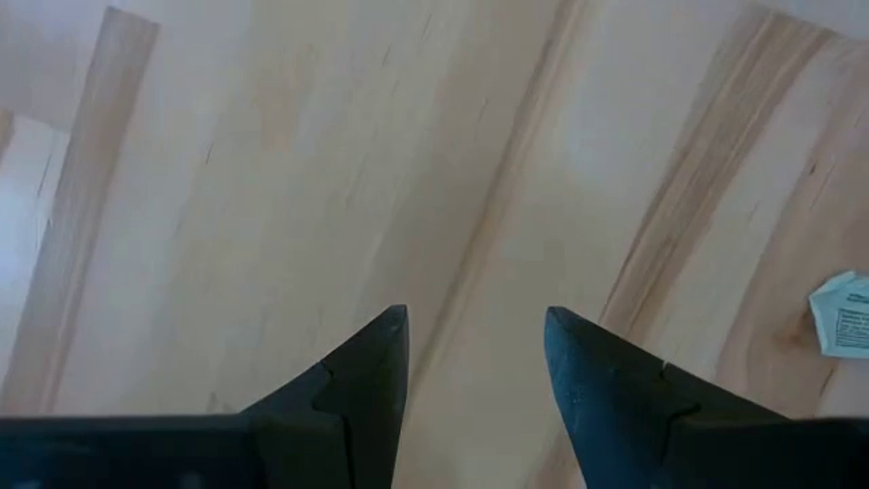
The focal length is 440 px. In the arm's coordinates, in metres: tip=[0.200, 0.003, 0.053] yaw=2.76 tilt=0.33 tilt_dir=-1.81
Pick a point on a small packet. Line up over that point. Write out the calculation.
Small packet: pixel (839, 299)
Going straight down, the gripper lands at: (473, 295)
Gap right in the image ≈ 0.129 m
Gap up in the image ≈ -0.001 m
Image right, in the arm's axes = (cos(yaw), sin(yaw)) = (cos(2.76), sin(2.76)) = (-0.928, 0.372)
Image up, in the arm's axes = (-sin(yaw), cos(yaw)) = (-0.372, -0.928)
Move = gap right × image right + gap up × image up = 0.129 × (-0.928, 0.372) + (-0.001) × (-0.372, -0.928) = (-0.119, 0.049) m
Goal = tip + move = (0.200, 0.003) + (-0.119, 0.049) = (0.081, 0.052) m
Length of the move = √((-0.119)² + 0.049²) = 0.129 m
Lined up before moving (within 0.02 m)? 0.129 ≥ 0.02, so no
